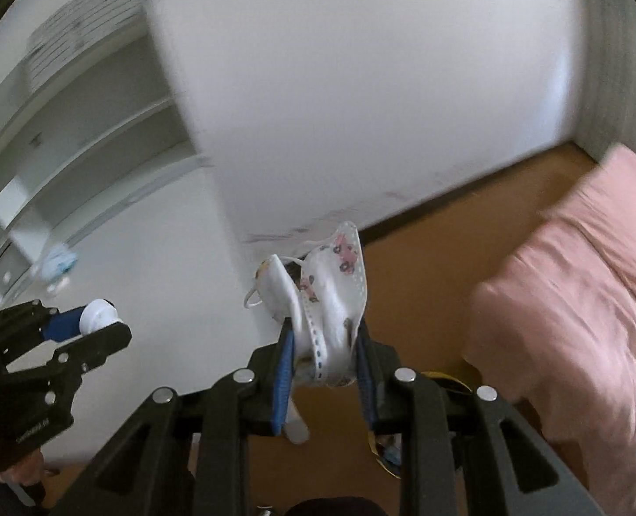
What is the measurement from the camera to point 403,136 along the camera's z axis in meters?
0.868

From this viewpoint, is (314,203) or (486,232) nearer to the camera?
(314,203)

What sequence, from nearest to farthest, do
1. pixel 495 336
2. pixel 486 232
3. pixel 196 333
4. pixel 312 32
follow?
pixel 196 333 < pixel 495 336 < pixel 312 32 < pixel 486 232

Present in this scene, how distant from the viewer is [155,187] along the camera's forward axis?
393mm

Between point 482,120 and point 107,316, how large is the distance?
4.615 ft

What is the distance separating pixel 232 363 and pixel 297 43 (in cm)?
71.2

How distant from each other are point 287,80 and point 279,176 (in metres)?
0.296

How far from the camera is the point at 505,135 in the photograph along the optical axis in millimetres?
1101

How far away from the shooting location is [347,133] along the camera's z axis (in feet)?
2.552

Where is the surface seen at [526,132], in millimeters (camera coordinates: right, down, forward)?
(1306, -796, 1169)

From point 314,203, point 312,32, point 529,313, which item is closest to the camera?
point 529,313

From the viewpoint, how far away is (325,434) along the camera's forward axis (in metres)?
0.688

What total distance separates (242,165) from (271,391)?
0.724 meters

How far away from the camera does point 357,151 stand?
2.748 feet

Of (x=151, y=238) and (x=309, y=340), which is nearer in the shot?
(x=309, y=340)

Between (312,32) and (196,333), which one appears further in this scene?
(312,32)

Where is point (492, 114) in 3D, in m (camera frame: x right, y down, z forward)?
(0.844, -0.706, 0.961)

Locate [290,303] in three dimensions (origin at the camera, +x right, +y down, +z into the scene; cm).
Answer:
(-1.3, 2.1, 12.4)

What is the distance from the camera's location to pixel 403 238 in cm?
115.7

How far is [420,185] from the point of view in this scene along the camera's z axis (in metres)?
1.083

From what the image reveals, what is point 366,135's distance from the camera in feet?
2.659

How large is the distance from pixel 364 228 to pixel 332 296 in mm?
997

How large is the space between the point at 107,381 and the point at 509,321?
590 mm
